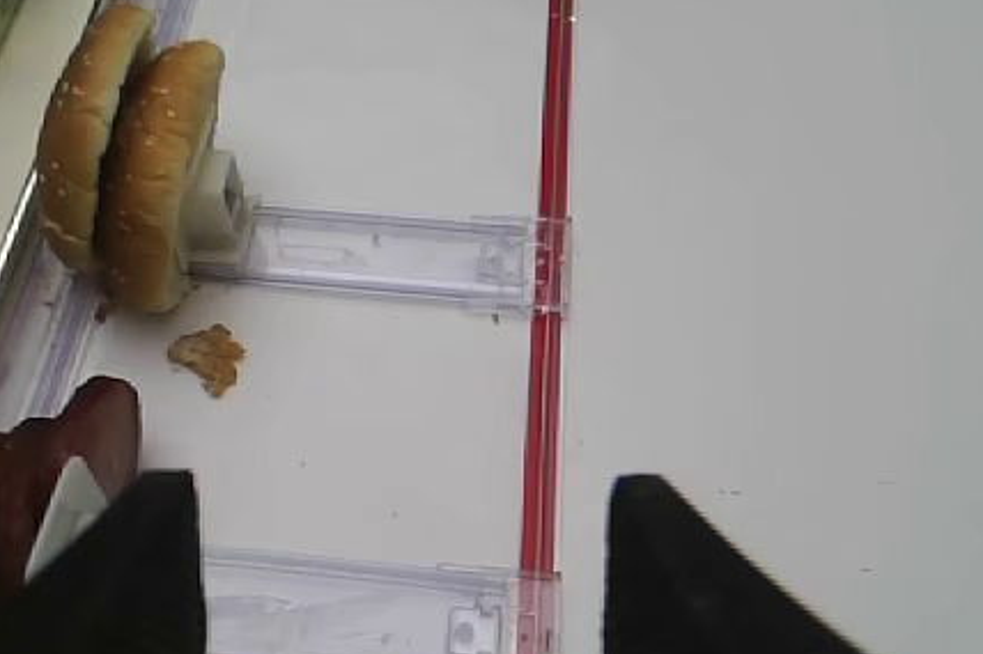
* **the meat patties located at (x=33, y=489) left-right relation to gripper:** left
* **TCP lateral offset to the crumb located at (x=212, y=354):** left 6 cm
* **the meat patties located at (x=33, y=489) along-axis offset from fingertips:** 15 cm
* **forward gap from the jaw tips along the tool axis to the crumb located at (x=212, y=354):** 24 cm
